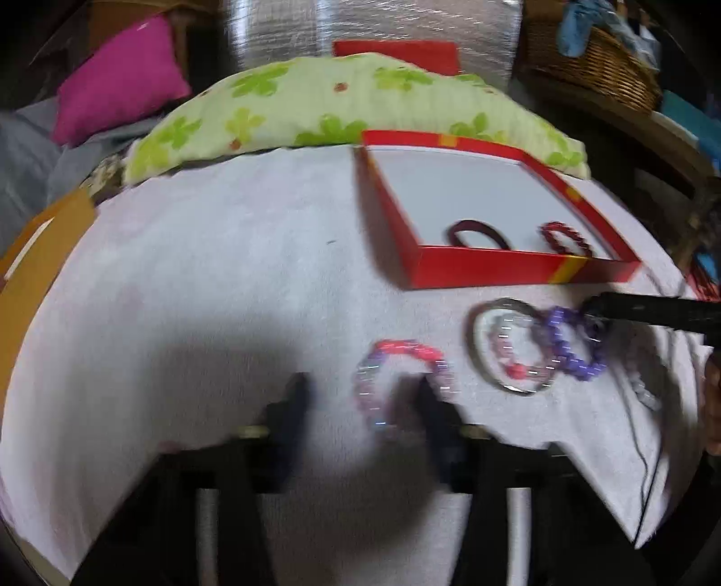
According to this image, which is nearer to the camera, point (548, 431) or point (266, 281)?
point (548, 431)

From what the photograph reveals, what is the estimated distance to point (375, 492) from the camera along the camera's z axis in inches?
3.87

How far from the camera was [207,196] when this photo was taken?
0.811ft

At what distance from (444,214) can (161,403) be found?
0.24 meters

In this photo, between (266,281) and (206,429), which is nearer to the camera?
(206,429)

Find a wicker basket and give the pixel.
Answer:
(600, 58)

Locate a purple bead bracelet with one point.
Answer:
(572, 343)

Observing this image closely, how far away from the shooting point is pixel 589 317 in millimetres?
144

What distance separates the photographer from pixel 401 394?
127 mm

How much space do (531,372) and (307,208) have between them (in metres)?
0.21

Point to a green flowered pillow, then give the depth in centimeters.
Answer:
(351, 104), 31.5 centimeters

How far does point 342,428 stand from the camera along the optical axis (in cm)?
11.6

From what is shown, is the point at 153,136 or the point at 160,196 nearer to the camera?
the point at 160,196

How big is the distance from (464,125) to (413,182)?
217mm

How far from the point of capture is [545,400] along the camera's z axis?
0.401 ft

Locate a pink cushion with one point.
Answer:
(117, 77)

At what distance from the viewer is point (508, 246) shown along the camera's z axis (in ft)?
0.63

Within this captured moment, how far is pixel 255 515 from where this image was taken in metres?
0.05

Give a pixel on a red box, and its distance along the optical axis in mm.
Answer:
(486, 270), 159 mm

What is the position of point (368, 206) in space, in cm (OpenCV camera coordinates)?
(0.7, -9.1, 23.3)

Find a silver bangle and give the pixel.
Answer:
(509, 347)

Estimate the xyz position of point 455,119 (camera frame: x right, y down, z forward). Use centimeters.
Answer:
(14.9, -29.7, 33.9)

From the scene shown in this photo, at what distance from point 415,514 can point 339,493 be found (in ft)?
0.11
